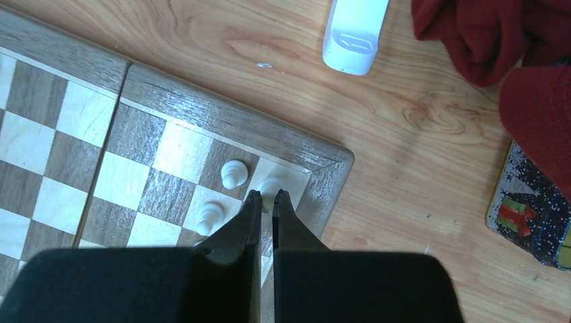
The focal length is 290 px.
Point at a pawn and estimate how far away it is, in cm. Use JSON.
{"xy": [234, 169], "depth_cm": 16.8}
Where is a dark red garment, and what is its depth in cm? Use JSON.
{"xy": [492, 31], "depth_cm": 15.0}
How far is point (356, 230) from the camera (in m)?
0.212
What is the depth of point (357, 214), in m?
0.210
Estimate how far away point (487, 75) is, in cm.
16.9
